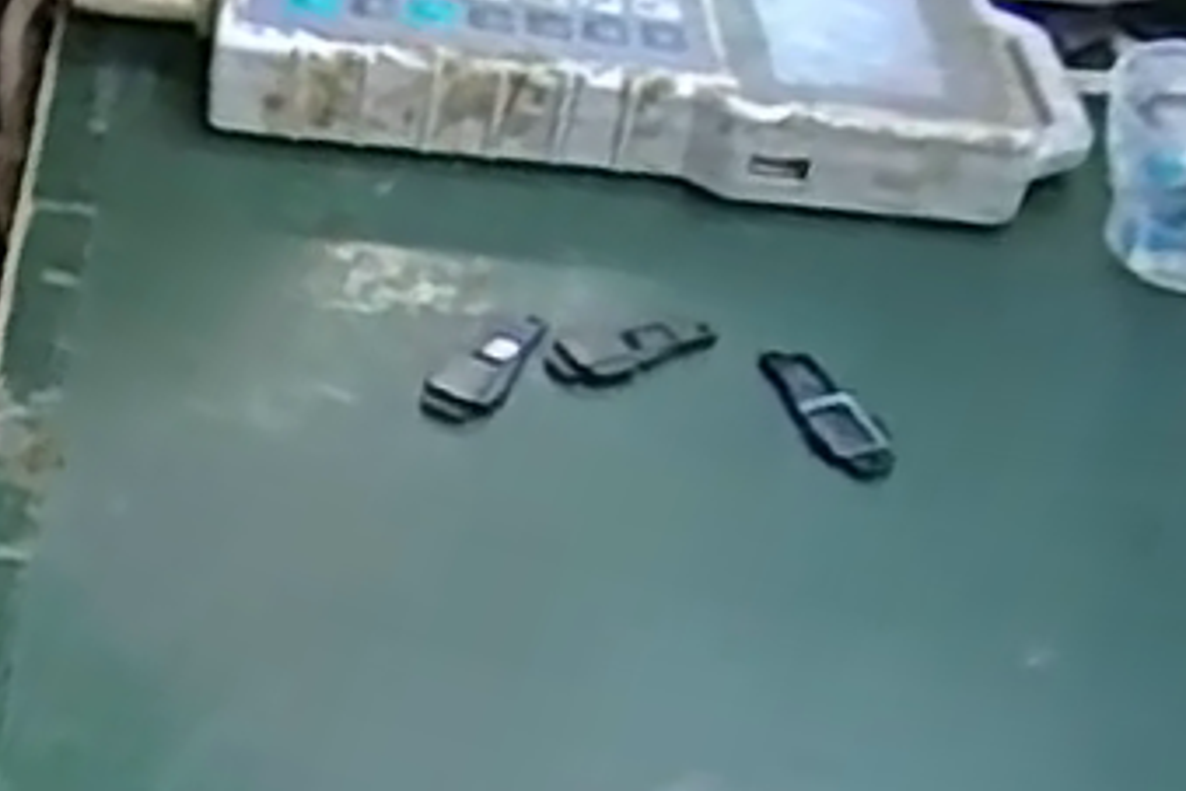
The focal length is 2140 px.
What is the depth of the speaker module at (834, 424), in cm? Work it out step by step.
Opposite edges: (764, 351), (884, 478)
True size ≈ 3.9 cm
Size in the image = √((884 - 764)² + (478 - 351)²) = 175 px
Depth = focal length · true size / size in the image = 2140 · 3.9 / 175 = 47.7 cm
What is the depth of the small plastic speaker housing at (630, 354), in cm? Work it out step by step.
Opposite edges: (545, 371), (717, 337)
True size ≈ 3.9 cm
Size in the image = √((717 - 545)² + (371 - 337)²) = 175 px
Depth = focal length · true size / size in the image = 2140 · 3.9 / 175 = 47.7 cm
